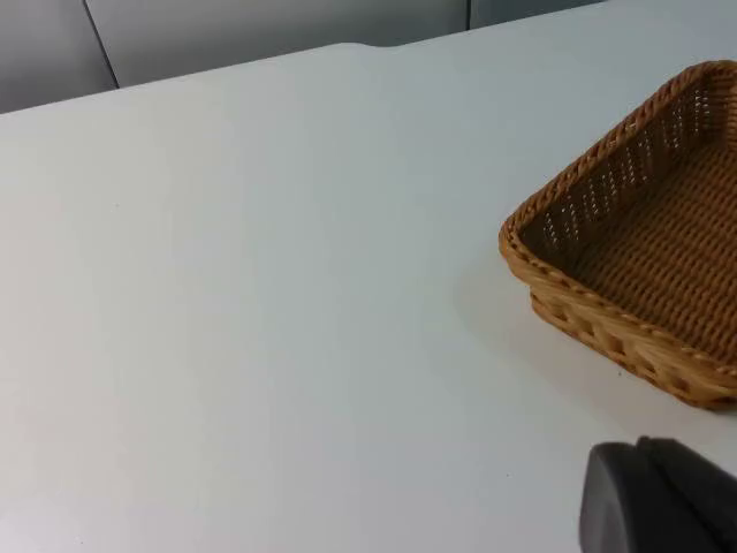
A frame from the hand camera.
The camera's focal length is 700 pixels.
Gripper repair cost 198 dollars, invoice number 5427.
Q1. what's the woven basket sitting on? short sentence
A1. It's sitting on a flat white surface.

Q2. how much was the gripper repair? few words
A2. 198 dollars

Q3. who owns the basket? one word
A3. Unknown

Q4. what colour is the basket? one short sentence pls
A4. The basket is brown.

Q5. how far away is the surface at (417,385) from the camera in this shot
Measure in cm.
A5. 46.6 cm.

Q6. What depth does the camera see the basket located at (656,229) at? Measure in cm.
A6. 52.8 cm.

